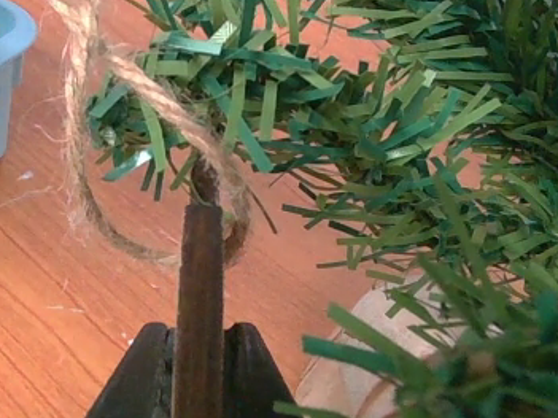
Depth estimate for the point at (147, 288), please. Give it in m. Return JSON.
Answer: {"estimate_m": 0.275}
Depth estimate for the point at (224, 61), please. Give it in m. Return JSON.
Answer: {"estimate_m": 0.102}
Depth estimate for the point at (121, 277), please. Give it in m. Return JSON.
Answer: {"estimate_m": 0.275}
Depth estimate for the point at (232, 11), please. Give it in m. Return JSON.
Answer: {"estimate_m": 0.107}
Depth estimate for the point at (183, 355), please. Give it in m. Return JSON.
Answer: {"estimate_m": 0.077}
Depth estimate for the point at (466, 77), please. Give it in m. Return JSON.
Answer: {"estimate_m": 0.128}
